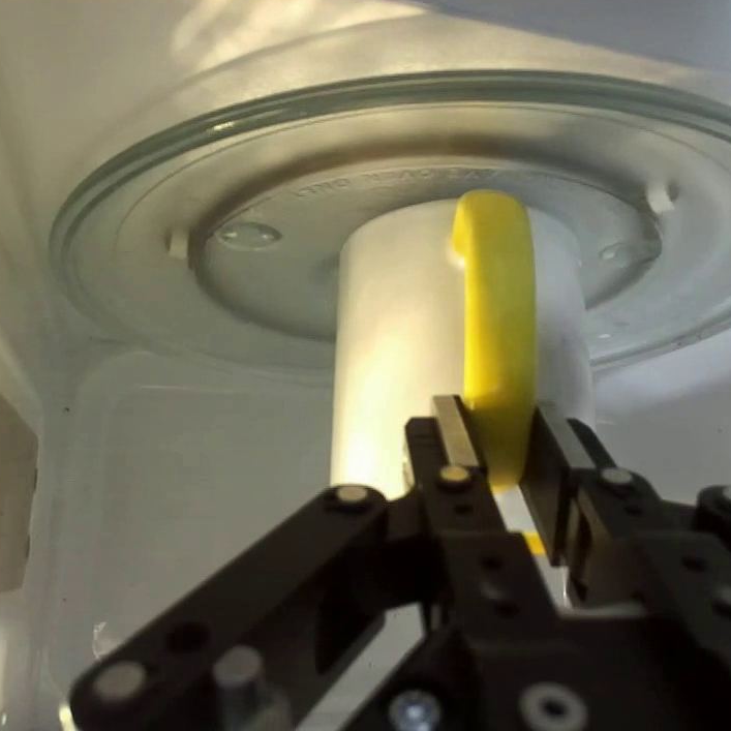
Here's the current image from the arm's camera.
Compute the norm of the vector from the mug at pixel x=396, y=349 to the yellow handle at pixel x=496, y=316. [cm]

Around 3.6 cm.

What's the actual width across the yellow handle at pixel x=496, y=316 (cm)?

Around 1.6 cm.

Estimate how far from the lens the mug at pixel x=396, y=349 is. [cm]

Around 18.9 cm.

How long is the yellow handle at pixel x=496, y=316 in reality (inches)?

Around 2.8 in.

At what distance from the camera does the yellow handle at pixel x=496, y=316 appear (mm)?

Around 160 mm.

